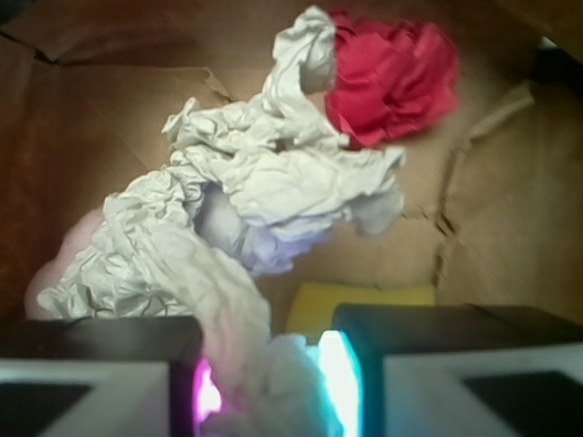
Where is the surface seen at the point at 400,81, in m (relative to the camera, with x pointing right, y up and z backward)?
(0.040, 0.050, -0.133)

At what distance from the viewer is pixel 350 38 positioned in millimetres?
129

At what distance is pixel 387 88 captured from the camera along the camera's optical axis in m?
0.130

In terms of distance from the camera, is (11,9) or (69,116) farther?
(69,116)

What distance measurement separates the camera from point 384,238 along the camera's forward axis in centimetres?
17.2

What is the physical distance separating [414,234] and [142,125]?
0.136 metres

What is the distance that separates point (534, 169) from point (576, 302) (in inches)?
2.54

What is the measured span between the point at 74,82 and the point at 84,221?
0.232ft

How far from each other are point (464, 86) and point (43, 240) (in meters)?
0.211

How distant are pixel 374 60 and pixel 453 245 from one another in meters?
0.094

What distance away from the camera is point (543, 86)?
0.163 meters

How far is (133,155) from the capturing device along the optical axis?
0.163 m

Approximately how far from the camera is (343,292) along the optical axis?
0.160 meters

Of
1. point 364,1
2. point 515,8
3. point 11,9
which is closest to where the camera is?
point 11,9

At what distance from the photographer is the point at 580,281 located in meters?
0.165

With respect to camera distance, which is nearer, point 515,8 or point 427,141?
point 515,8

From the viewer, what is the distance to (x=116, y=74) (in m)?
0.162

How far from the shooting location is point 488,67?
0.547 ft

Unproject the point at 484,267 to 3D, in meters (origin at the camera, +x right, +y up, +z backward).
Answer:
(0.090, -0.023, -0.173)

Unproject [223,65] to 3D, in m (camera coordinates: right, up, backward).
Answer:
(-0.032, 0.072, -0.167)

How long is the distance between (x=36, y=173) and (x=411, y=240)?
0.178 metres

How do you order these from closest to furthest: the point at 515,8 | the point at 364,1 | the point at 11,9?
the point at 11,9, the point at 515,8, the point at 364,1
